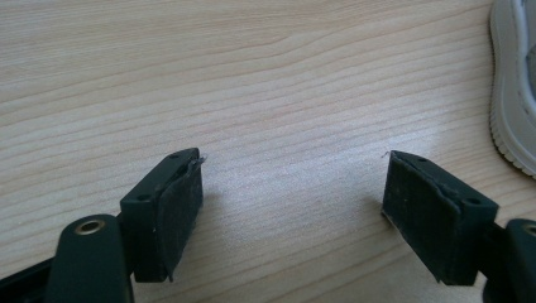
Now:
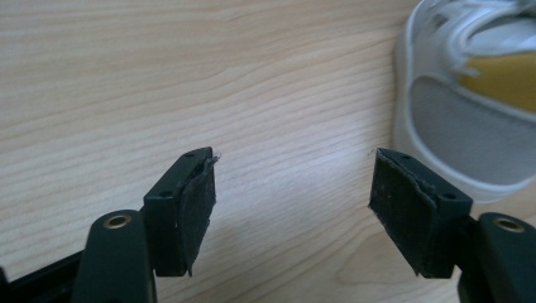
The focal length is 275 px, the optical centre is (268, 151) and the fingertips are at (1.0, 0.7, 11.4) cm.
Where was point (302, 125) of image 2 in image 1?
[378, 98]
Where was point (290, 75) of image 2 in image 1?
[363, 43]
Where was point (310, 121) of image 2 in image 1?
[388, 94]
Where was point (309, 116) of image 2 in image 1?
[386, 89]
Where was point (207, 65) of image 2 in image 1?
[271, 29]
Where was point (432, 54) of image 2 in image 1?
out of view
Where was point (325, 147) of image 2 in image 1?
[406, 123]
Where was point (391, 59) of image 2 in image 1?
[485, 29]
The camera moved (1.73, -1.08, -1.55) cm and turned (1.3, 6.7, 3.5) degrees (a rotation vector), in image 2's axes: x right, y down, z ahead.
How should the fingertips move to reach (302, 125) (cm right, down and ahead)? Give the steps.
In image 1: (378, 98)
Lens distortion: small
Corrected for the turn = (378, 98) rotated by (-1.3, -6.7, -3.5) degrees = (339, 101)
Parallax in x = 339 - 302 = 37 px
Pixels from centre = 339 - 268 = 71 px
Depth = (focal length × move right - pixels from centre × move ahead) / parallax = (275 × 1.73 - 71 × (-1.55)) / 37 = (475.75 - (-110.05)) / 37 = 585.8 / 37 = 15.8 cm
Right of the camera = (x - centre x) × depth / focal length = (302 - 268) × 15.8 / 275 = 2.0 cm
Down from the camera = (y - centre y) × depth / focal length = (125 - 151) × 15.8 / 275 = -1.5 cm
From the fingertips = (right, down, depth) - fingertips = (2.0, -1.5, 15.8) - (1.0, 0.7, 11.4) = (1.0, -2.2, 4.4) cm
Between the fingers? no
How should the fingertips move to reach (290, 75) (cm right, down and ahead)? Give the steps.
In image 1: (363, 43)
Lens distortion: small
Corrected for the turn = (363, 43) rotated by (-1.3, -6.7, -3.5) degrees = (321, 49)
Parallax in x = 321 - 290 = 31 px
Pixels from centre = 321 - 268 = 53 px
Depth = (focal length × move right - pixels from centre × move ahead) / parallax = (275 × 1.73 - 53 × (-1.55)) / 31 = (475.75 - (-82.15)) / 31 = 557.9 / 31 = 18.0 cm
Right of the camera = (x - centre x) × depth / focal length = (290 - 268) × 18.0 / 275 = 1.4 cm
Down from the camera = (y - centre y) × depth / focal length = (75 - 151) × 18.0 / 275 = -5.0 cm
From the fingertips = (right, down, depth) - fingertips = (1.4, -5.0, 18.0) - (1.0, 0.7, 11.4) = (0.4, -5.7, 6.6) cm
Between the fingers? no
